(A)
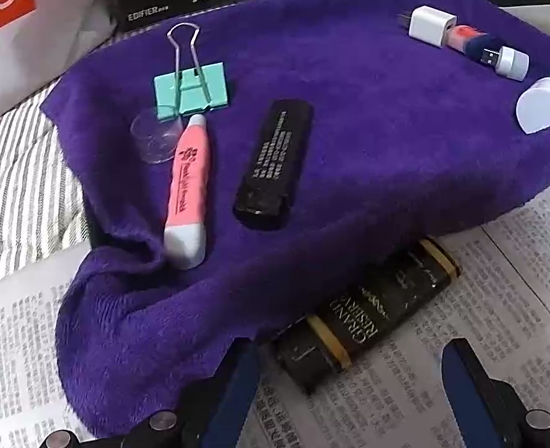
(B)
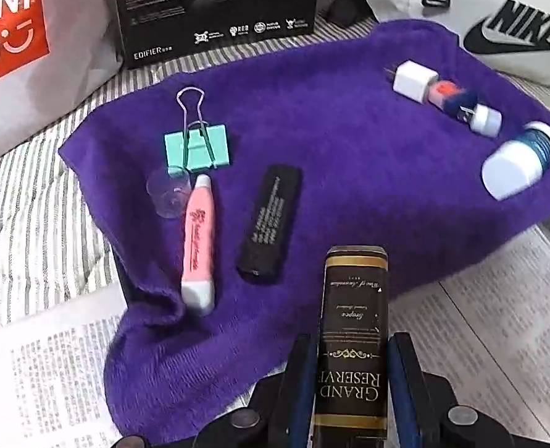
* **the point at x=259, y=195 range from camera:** 21.8 cm
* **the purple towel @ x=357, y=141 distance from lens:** 26.4 cm
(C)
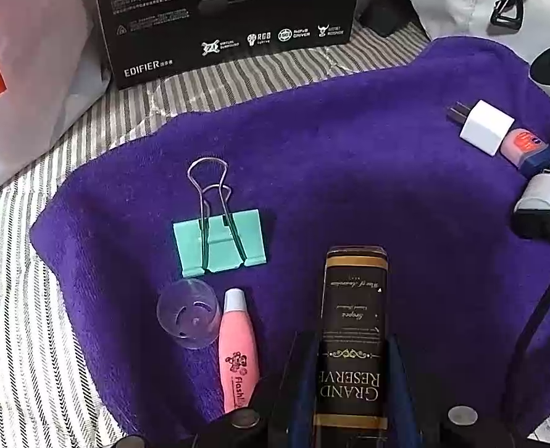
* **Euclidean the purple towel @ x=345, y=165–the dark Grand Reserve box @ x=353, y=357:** 13.4 cm
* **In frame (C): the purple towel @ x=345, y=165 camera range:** 22.0 cm
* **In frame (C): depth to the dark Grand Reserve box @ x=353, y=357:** 11.2 cm
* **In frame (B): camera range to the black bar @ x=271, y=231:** 20.1 cm
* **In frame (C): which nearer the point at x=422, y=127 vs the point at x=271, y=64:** The point at x=422, y=127
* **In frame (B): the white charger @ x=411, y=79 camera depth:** 28.5 cm
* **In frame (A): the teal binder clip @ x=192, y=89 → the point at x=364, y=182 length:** 11.4 cm
